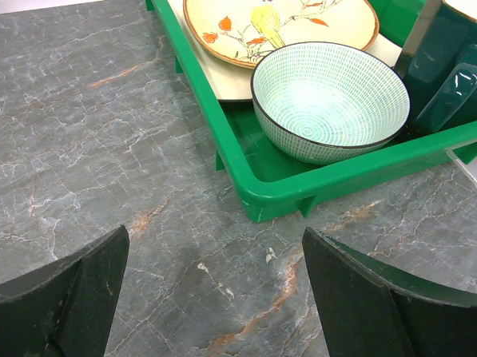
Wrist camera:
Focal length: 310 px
Suppose a fan blew on the patterned bowl near [329, 96] from the side that faces the centre of the picture. Which way would it get pushed, left or right? right
To push the patterned bowl near [329, 96] off the nearer of the photo's left and right edges, which side of it do I poke, left or right? left
